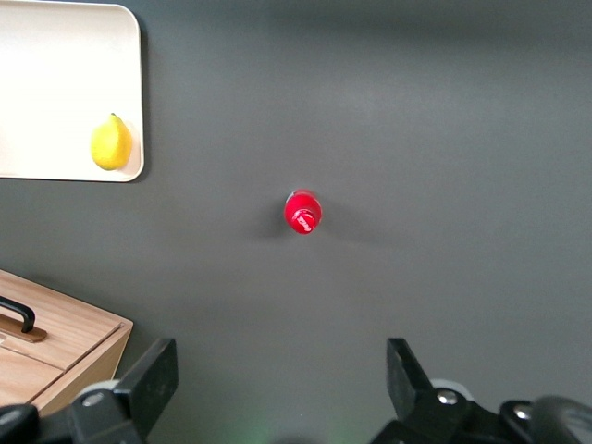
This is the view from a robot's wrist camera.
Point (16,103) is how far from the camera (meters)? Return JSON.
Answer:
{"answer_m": 0.558}
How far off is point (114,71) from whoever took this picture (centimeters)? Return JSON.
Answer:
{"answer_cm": 55.2}
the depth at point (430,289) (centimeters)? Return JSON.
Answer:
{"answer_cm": 62.2}
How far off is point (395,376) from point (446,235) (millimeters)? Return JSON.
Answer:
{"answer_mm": 527}
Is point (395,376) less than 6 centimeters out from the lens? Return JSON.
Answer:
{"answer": false}
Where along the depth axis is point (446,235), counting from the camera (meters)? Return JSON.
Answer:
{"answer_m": 0.606}
